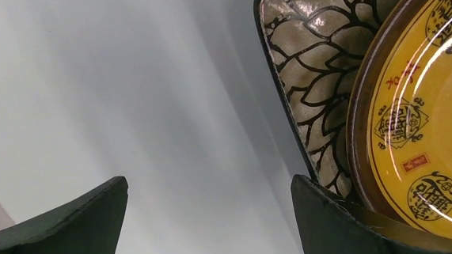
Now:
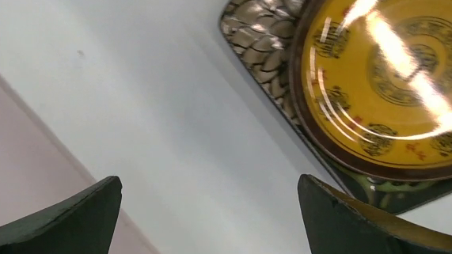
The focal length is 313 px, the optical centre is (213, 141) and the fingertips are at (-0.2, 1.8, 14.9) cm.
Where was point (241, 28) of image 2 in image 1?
[290, 19]
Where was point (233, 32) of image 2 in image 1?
[276, 22]
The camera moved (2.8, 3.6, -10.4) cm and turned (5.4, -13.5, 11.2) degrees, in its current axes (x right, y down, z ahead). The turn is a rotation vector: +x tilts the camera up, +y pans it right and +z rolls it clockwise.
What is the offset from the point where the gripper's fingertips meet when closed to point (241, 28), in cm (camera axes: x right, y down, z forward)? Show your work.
Match in image 1: (290, 19)
Lens distortion: small
Without the rotation = (290, 19) rotated by (-5.4, 13.5, -11.2) degrees = (345, 23)
Disparity in x = 345 - 241 = 104 px
Pixels from centre = 345 - 213 = 132 px
Depth = (focal length · move right - pixels from centre · move ahead) / disparity = (313 · 2.8 - 132 · (-10.4)) / 104 = (876.4 - (-1372.8)) / 104 = 2249.2 / 104 = 21.6 cm
Right of the camera = (x - centre x) · depth / focal length = (241 - 213) · 21.6 / 313 = 1.9 cm
Down from the camera = (y - centre y) · depth / focal length = (28 - 141) · 21.6 / 313 = -7.8 cm
Offset = (right, down, depth) - fingertips = (1.9, -7.8, 21.6) - (-0.2, 1.8, 14.9) = (2.1, -9.6, 6.7) cm
Between the fingers? no
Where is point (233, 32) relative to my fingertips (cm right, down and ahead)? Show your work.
Match in image 1: (276, 22)
Lens distortion: small
Without the rotation = (276, 22) rotated by (-5.4, 13.5, -11.2) degrees = (331, 30)
Disparity in x = 331 - 233 = 98 px
Pixels from centre = 331 - 213 = 118 px
Depth = (focal length · move right - pixels from centre · move ahead) / disparity = (313 · 2.8 - 118 · (-10.4)) / 98 = (876.4 - (-1227.2)) / 98 = 2103.6 / 98 = 21.5 cm
Right of the camera = (x - centre x) · depth / focal length = (233 - 213) · 21.5 / 313 = 1.4 cm
Down from the camera = (y - centre y) · depth / focal length = (32 - 141) · 21.5 / 313 = -7.5 cm
Offset = (right, down, depth) - fingertips = (1.4, -7.5, 21.5) - (-0.2, 1.8, 14.9) = (1.6, -9.3, 6.6) cm
Between the fingers? no
